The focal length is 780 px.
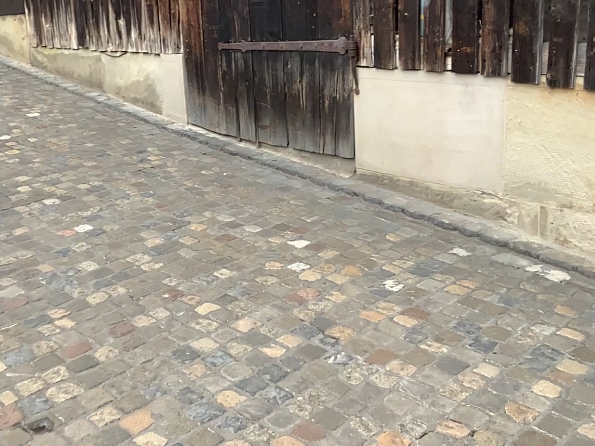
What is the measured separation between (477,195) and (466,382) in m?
1.49

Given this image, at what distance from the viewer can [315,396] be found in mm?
2557

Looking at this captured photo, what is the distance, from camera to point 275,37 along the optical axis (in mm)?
4797

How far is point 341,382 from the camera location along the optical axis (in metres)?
2.64

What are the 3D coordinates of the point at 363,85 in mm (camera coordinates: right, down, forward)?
(362, -757, 4325)

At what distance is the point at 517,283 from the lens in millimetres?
3382

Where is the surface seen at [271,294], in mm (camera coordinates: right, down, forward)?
(-107, 296, 3257)

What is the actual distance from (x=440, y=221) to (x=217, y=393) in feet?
6.21

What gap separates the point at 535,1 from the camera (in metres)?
3.45

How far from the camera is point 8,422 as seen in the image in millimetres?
2378

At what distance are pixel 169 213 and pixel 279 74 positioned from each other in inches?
49.7

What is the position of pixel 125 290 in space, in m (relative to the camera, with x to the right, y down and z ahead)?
(-0.73, 0.29, 3.28)

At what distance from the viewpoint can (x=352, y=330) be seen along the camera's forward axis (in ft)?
9.74

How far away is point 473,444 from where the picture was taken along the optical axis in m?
2.34

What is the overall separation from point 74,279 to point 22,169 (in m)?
1.76

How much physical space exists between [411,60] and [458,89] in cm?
32

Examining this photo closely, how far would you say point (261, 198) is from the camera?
4381mm
